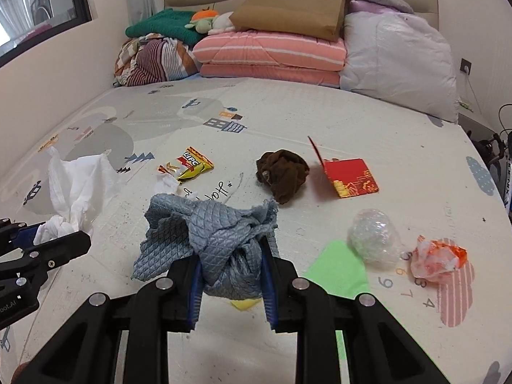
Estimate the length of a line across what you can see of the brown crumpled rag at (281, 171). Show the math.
Actual span ≈ 7.0 cm
Opposite edges: (267, 186), (298, 155)
Apparent span = √((298 - 267)² + (186 - 155)²) = 44 px
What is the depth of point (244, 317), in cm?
23.2
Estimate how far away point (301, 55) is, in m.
0.634
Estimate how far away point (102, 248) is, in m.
0.303
